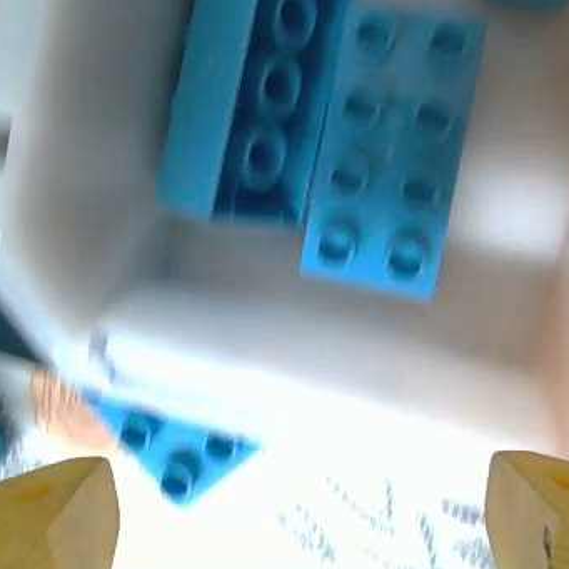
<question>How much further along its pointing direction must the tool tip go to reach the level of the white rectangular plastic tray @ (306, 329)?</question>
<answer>2.6 inches</answer>
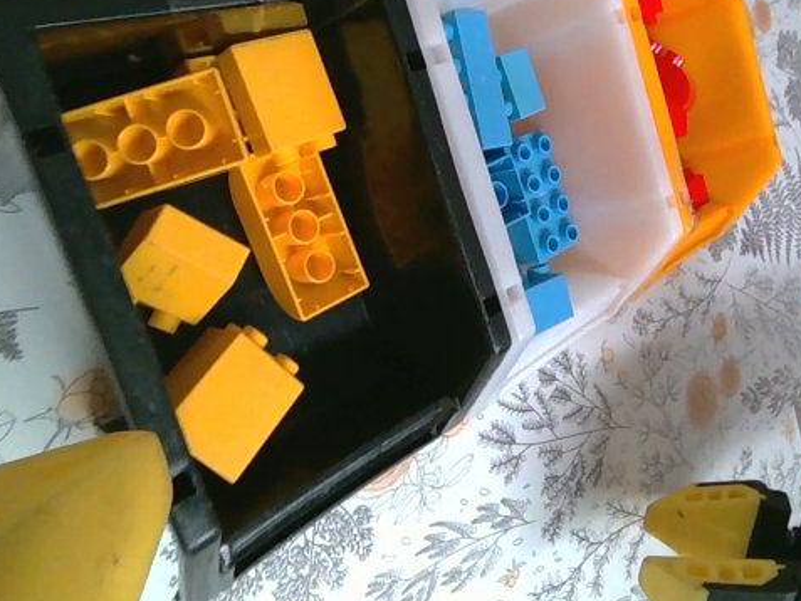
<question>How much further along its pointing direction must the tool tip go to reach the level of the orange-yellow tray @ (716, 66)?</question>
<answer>12.7 inches</answer>
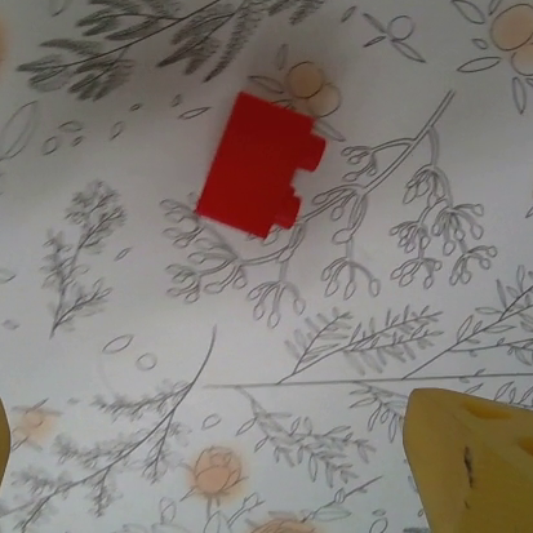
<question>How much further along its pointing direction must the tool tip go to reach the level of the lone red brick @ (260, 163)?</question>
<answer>2.0 inches</answer>
